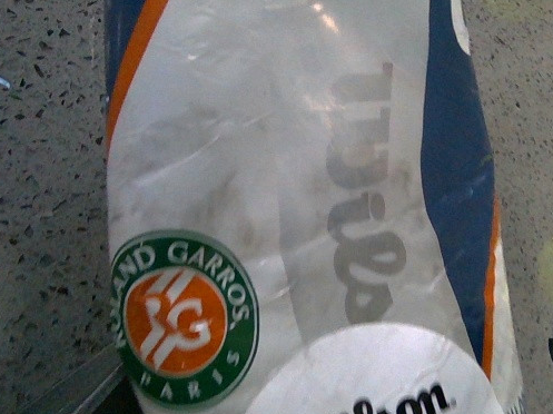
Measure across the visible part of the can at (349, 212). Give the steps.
Real span ≈ 7.4 cm
Edges: (108, 212), (497, 212)
Apparent span = 497 − 108 = 389 px
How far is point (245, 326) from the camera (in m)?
0.069
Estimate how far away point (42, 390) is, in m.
0.105
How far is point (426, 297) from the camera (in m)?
0.080
